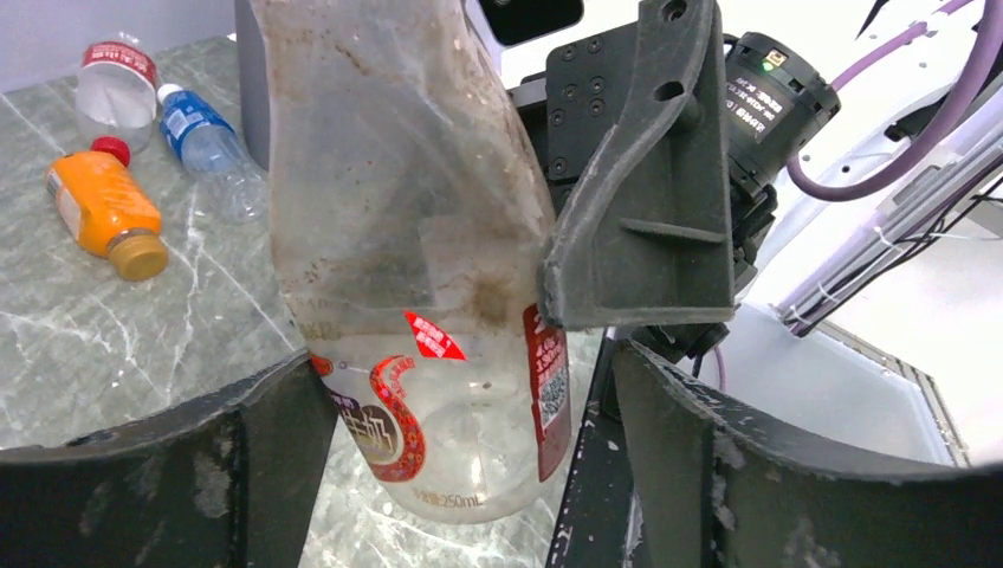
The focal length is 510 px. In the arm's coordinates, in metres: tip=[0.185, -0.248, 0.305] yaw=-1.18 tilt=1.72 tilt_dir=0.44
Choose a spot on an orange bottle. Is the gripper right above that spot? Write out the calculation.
Orange bottle: pixel (109, 213)
Spot straight below the gripper: (479, 347)
Error right in the image ≈ -0.262 m
Error up in the image ≈ 0.257 m
Image right, in the arm's axes = (cos(yaw), sin(yaw)) = (cos(-1.18), sin(-1.18)) = (0.381, -0.925)
Image up, in the arm's axes = (-sin(yaw), cos(yaw)) = (0.925, 0.381)
Move = error right · image right + error up · image up = -0.262 · (0.381, -0.925) + 0.257 · (0.925, 0.381) = (0.138, 0.340) m
Target = tip + move = (0.185, -0.248) + (0.138, 0.340) = (0.323, 0.092) m
Length of the move = √(0.138² + 0.340²) = 0.367 m
Lined up (within 0.02 m)? 0.367 ≥ 0.02, so no
